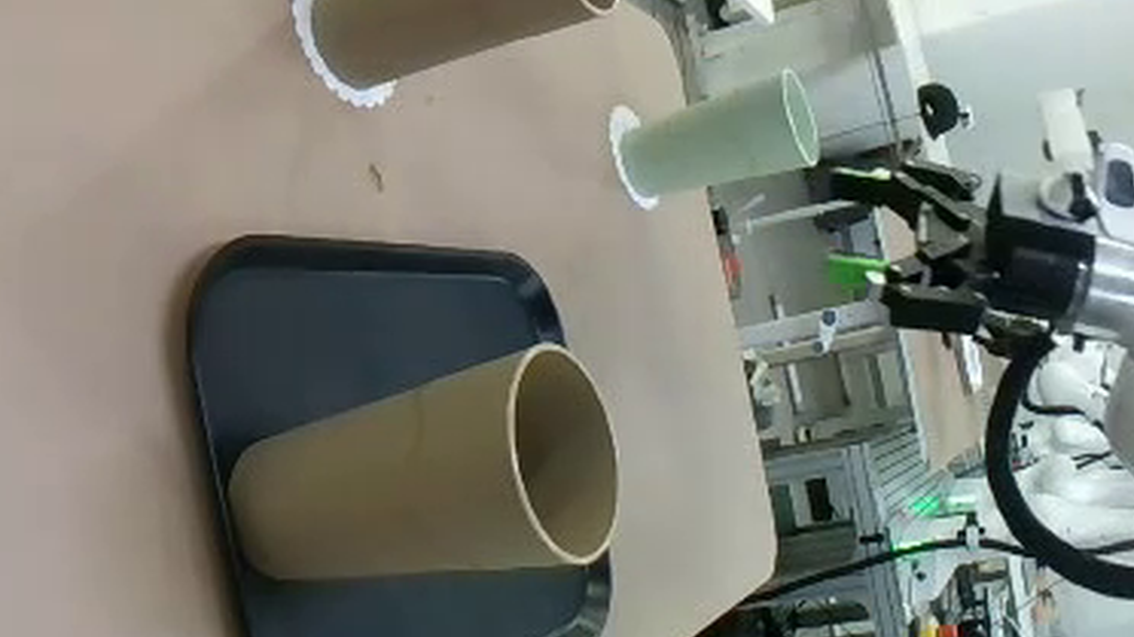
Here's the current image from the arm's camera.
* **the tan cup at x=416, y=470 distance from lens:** 41.3 centimeters.
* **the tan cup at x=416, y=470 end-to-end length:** 16.8 centimeters.
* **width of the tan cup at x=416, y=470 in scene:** 7.4 centimeters.
